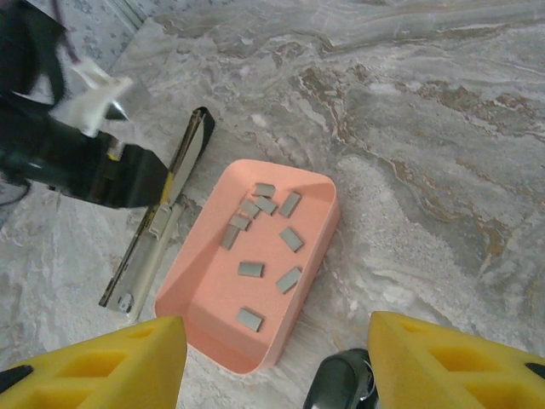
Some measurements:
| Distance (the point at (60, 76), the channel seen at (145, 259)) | 21cm |
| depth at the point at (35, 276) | 48cm |
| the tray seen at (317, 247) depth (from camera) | 28cm |
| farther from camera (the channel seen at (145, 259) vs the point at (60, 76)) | the channel seen at (145, 259) |
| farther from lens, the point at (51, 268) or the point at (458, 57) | the point at (51, 268) |
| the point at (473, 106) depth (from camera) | 32cm |
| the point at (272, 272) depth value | 32cm |
